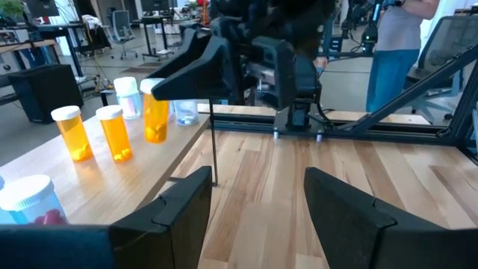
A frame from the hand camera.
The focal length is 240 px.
Give the straight-line distance between the yellow-orange medicine bottle at pixel (157, 112) and the tool tip.
A) 307 millimeters
B) 609 millimeters
C) 155 millimeters
Answer: C) 155 millimeters
whats the distance gripper tips -> the yellow medicine bottle at pixel (65, 115)
A) 258 millimeters
B) 133 millimeters
Answer: A) 258 millimeters
